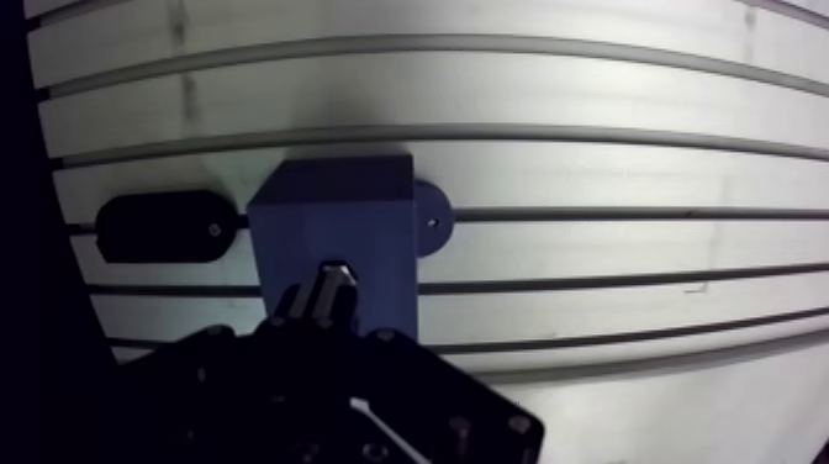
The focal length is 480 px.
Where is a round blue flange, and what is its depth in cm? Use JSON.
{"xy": [436, 215], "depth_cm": 26.5}
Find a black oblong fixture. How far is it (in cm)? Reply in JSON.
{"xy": [170, 226], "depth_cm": 26.5}
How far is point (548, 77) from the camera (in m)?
0.241
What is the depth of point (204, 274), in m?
0.294
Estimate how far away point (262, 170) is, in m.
0.264
